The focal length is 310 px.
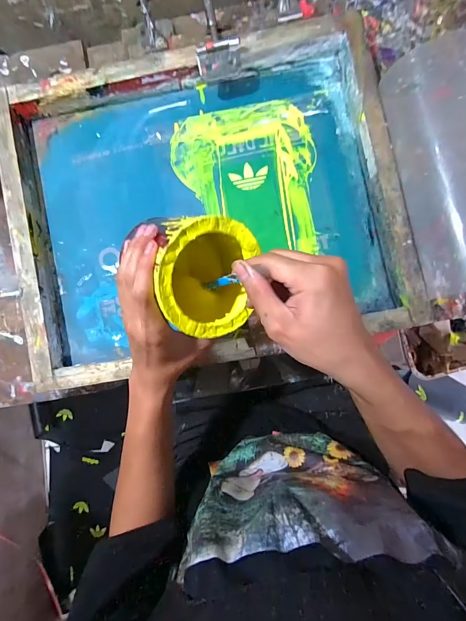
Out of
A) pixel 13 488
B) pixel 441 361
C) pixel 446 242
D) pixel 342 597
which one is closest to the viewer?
pixel 342 597

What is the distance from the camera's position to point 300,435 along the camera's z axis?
430 millimetres

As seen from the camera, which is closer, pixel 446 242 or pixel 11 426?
pixel 446 242

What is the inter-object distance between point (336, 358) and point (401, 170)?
40.4 centimetres

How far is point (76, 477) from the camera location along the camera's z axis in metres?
1.108

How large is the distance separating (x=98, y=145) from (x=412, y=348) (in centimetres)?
88.2

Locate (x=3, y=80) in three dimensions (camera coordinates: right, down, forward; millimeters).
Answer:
(-376, -373, 525)

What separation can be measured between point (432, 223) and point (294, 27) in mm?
345

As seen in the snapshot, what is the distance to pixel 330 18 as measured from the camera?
0.483m

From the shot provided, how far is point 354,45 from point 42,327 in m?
0.598

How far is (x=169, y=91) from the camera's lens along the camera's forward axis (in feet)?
1.665

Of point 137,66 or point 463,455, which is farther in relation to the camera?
point 137,66

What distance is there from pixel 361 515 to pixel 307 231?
36.9cm

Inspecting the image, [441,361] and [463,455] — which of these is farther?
[441,361]

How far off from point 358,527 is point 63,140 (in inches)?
24.72

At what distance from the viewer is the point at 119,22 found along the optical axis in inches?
21.85

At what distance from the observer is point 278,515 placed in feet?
0.814

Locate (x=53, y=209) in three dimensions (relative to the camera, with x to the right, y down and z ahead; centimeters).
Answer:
(-28.3, -15.7, 49.4)

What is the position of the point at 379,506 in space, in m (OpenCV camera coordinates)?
(0.118, 0.160, 0.247)

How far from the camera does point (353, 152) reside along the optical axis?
0.493 m

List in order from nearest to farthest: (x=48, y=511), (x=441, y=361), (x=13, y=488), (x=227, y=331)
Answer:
1. (x=227, y=331)
2. (x=441, y=361)
3. (x=13, y=488)
4. (x=48, y=511)

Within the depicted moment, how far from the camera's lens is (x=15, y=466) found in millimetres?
975

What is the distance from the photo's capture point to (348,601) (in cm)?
19.1
